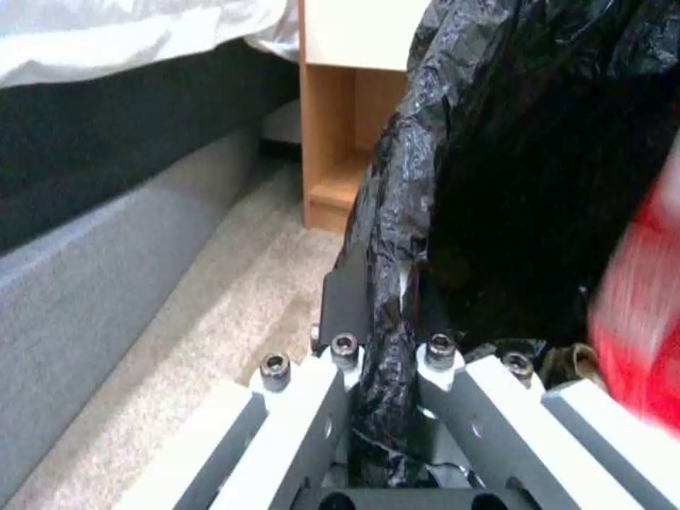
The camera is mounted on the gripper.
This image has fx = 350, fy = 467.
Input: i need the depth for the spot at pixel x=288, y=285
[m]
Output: 0.651 m
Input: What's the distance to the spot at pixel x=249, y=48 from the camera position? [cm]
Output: 63.6 cm
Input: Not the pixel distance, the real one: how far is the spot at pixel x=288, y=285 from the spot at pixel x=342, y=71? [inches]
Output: 17.4 in
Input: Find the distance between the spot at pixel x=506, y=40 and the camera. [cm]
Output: 12.8 cm
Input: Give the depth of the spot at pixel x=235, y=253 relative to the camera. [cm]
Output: 73.0 cm
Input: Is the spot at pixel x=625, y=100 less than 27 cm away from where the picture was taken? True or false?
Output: True
